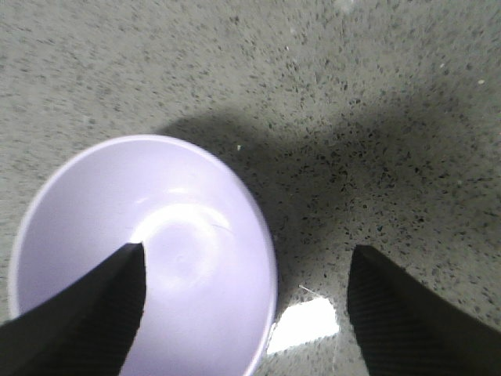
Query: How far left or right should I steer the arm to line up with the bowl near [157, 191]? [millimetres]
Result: left by 48 millimetres
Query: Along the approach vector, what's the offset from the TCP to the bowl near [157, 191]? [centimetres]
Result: around 8.9 centimetres
